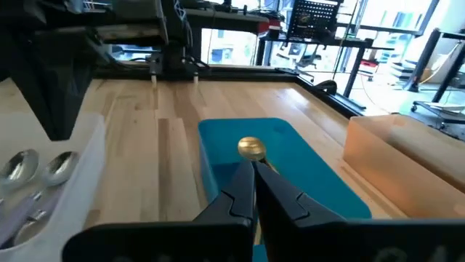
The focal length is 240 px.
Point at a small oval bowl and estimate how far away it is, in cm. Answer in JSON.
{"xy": [19, 167], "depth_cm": 26.7}
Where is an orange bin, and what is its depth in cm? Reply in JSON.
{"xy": [425, 150], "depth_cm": 37.3}
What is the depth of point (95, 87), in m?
0.52
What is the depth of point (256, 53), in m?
2.79
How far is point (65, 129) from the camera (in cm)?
17.8
